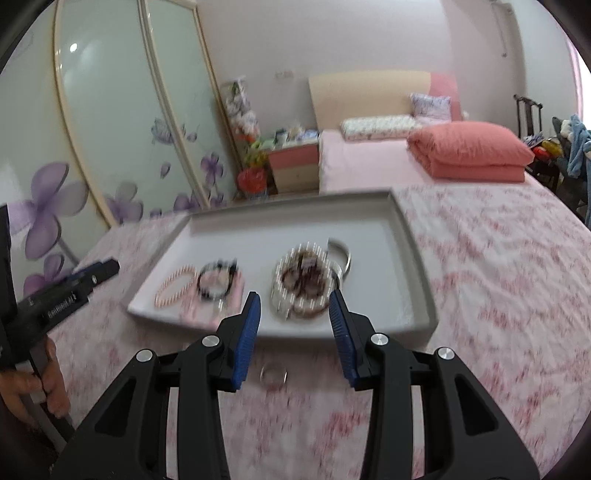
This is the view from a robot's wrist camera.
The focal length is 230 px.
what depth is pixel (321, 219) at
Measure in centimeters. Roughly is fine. Close to 31 cm.
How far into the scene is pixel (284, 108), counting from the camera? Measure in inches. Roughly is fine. It's about 76 in away.
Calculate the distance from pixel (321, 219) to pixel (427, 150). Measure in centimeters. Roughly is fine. About 104 cm.
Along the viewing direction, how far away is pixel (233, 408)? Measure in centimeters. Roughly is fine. Approximately 14 cm.
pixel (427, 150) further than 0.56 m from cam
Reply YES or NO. YES
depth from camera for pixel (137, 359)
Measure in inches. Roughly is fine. That's 2 in.
